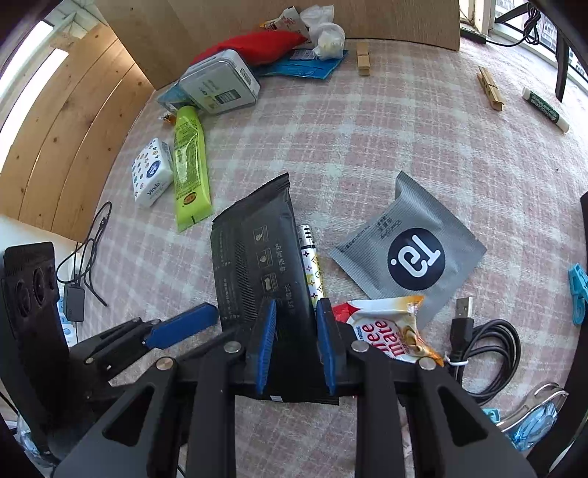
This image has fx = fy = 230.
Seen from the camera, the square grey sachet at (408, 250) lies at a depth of 120 millimetres.
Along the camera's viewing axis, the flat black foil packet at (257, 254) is 142 millimetres out.
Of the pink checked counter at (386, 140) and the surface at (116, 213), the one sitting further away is the surface at (116, 213).
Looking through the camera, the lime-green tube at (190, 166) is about 197 millimetres away.
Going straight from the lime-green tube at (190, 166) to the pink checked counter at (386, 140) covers 179 millimetres.
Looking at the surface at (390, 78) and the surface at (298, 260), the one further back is the surface at (390, 78).
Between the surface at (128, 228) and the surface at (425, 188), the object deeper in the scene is the surface at (128, 228).
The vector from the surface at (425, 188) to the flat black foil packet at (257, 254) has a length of 119 millimetres.
